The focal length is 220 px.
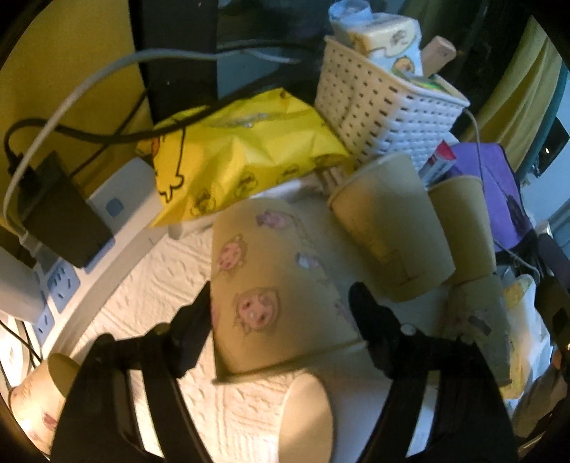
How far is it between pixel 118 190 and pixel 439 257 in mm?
223

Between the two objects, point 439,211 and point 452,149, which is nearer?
point 439,211

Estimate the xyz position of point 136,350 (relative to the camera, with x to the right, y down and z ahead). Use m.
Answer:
(-0.059, 0.048, 0.062)

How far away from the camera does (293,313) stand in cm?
7.2

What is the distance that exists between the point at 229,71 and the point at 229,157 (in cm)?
10.5

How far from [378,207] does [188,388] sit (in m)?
0.158

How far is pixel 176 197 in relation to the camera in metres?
0.103

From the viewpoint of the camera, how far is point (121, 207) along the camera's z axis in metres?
0.123

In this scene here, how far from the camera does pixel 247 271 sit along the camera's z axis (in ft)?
0.284

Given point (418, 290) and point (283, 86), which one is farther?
point (283, 86)

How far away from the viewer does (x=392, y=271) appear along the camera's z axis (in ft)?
0.360

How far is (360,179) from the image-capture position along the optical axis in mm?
114

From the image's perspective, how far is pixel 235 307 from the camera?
80 mm

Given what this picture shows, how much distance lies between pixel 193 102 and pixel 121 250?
0.127 meters

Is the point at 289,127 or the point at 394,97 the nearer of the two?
the point at 394,97

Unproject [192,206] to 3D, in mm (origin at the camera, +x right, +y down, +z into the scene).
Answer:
(-49, -13, 110)

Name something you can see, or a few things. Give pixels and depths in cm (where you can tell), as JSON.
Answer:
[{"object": "white towel", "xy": [149, 302], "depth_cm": 12.4}, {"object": "power strip", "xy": [64, 286]}, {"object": "yellow packet", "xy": [242, 156], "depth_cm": 10.8}, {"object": "white cup", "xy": [306, 420]}]

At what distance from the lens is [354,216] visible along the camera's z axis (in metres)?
0.119
